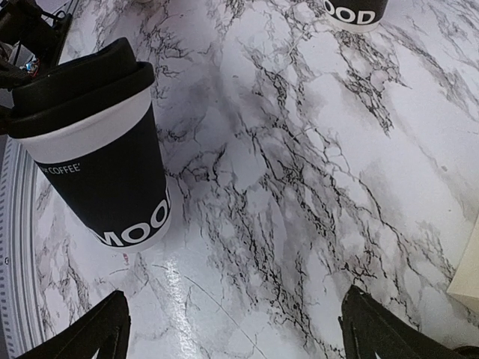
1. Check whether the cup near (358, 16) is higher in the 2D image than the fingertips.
Yes.
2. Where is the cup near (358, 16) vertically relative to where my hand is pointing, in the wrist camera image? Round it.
Up 14 cm.
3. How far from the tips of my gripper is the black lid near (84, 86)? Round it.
About 11 cm.
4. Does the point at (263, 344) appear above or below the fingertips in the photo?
Below.
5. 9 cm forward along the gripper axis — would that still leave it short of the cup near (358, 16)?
Yes.
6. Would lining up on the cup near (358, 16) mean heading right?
Yes.
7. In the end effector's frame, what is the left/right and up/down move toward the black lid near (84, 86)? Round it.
Left 6 cm, then up 8 cm.
